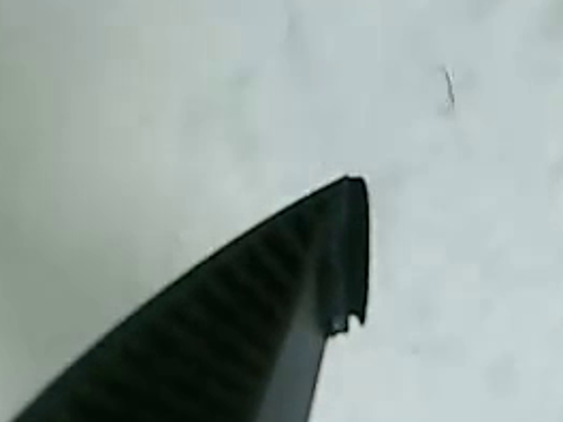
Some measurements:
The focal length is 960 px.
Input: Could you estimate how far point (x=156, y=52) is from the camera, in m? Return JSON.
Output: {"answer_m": 0.250}
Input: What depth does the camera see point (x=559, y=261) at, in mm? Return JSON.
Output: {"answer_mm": 265}
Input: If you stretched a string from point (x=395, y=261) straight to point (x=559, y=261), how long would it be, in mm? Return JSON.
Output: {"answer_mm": 46}
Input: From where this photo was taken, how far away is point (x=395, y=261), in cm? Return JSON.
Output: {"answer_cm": 26.6}
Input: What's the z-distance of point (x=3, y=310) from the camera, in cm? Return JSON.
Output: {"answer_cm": 27.3}
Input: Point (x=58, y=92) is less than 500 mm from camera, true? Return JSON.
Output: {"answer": true}
